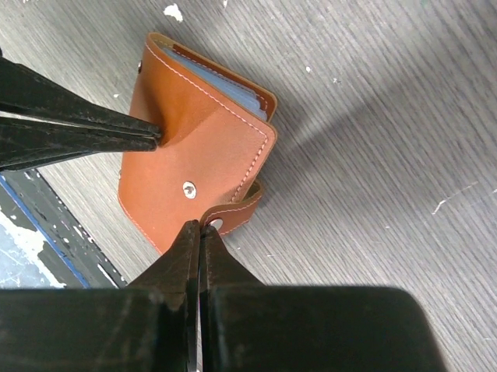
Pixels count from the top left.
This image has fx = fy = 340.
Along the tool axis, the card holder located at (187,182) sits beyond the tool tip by 27 millimeters.
